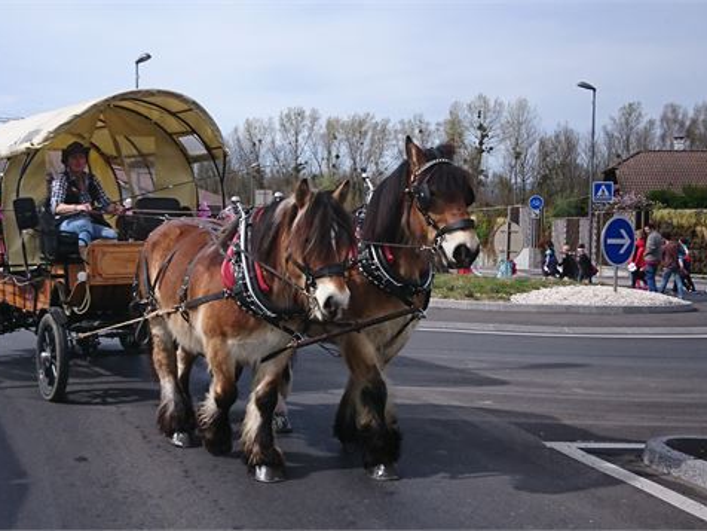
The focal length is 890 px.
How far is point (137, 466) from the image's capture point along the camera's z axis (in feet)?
20.4

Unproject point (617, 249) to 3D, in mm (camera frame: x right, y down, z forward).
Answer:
(4813, -299, 16458)

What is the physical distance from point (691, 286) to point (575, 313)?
11.1 metres

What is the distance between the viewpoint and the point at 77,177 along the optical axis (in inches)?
356

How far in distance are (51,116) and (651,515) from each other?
21.1ft

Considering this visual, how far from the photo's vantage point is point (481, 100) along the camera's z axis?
51363mm

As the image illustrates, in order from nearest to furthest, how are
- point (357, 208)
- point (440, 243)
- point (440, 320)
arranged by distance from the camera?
point (440, 243)
point (357, 208)
point (440, 320)

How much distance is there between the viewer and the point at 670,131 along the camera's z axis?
70.8 meters

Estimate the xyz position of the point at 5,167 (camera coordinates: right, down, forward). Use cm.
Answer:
(-369, -104, 925)

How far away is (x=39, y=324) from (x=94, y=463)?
2.83 m

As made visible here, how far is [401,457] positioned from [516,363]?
227 inches

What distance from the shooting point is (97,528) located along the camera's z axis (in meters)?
4.92

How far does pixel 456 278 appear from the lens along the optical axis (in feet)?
73.8

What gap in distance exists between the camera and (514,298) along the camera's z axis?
1967 cm

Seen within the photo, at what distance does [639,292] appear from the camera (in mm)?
20096

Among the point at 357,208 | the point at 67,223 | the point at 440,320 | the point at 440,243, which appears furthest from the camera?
the point at 440,320

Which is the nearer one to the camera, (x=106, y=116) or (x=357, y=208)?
(x=357, y=208)

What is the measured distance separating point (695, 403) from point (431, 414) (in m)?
3.12

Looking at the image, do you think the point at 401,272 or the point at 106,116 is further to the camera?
the point at 106,116

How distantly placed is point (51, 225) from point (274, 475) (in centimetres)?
384

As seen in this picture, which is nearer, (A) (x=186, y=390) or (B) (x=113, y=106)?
(A) (x=186, y=390)

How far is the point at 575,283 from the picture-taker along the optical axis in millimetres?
22800

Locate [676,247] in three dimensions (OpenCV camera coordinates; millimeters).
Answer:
(8568, -473, 23983)
